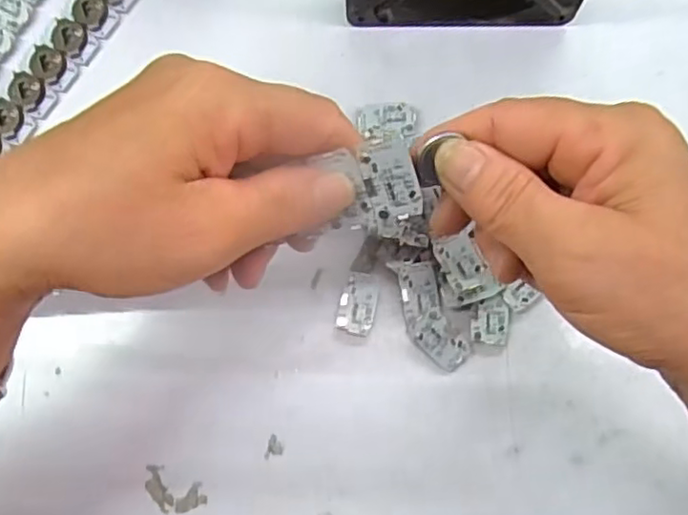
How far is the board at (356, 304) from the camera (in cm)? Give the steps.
Edge pixels: (365, 273), (351, 335)
True size ≈ 3.1 cm
Apparent size = √((365 - 351)² + (335 - 273)²) = 64 px
Focal length ≈ 630 px
Distance from the camera = focal length × true size / apparent size = 630 × 3.1 / 64 = 30.5 cm
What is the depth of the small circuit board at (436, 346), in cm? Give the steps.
Edge pixels: (417, 318), (463, 364)
True size ≈ 3.2 cm
Apparent size = √((463 - 417)² + (364 - 318)²) = 65 px
Distance from the camera = focal length × true size / apparent size = 630 × 3.2 / 65 = 31.0 cm
